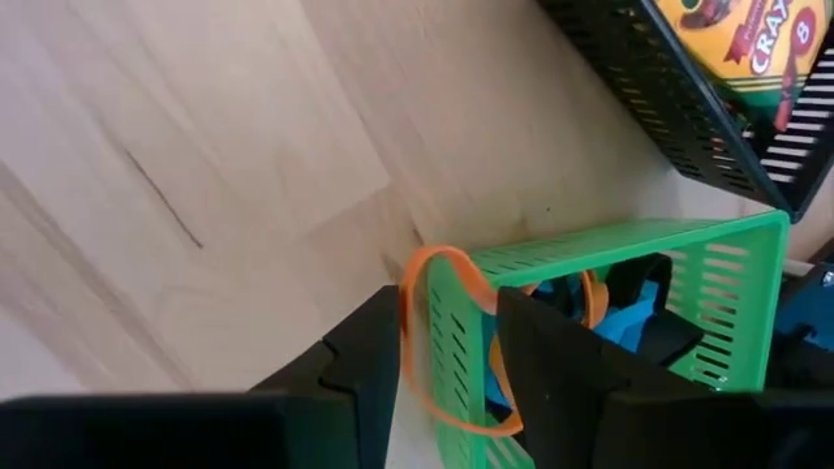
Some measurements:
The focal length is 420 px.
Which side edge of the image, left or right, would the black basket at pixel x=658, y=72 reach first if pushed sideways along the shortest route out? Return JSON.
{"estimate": "right"}
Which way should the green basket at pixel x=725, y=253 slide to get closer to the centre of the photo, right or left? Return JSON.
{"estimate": "left"}
